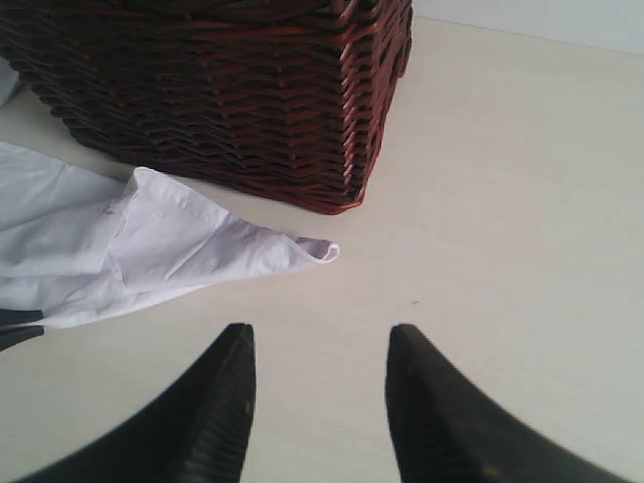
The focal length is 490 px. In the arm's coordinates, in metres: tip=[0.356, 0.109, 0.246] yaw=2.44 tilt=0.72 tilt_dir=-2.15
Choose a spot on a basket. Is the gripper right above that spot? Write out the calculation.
Basket: at (222, 91)
Spot straight below the gripper: (349, 392)
Gap right in the picture ≈ -0.075 m
Gap up in the picture ≈ 0.175 m
Picture right, in the arm's axes = (cos(yaw), sin(yaw)) = (cos(2.44), sin(2.44)) = (-0.764, 0.645)
Picture up, in the arm's axes = (-sin(yaw), cos(yaw)) = (-0.645, -0.764)
Move = gap right × picture right + gap up × picture up = -0.075 × (-0.764, 0.645) + 0.175 × (-0.645, -0.764) = (-0.056, -0.182) m
Target = tip + move = (0.356, 0.109) + (-0.056, -0.182) = (0.300, -0.073) m
Distance to move = √((-0.056)² + (-0.182)²) = 0.190 m
Lined up (within 0.02 m)? 0.190 ≥ 0.02, so no
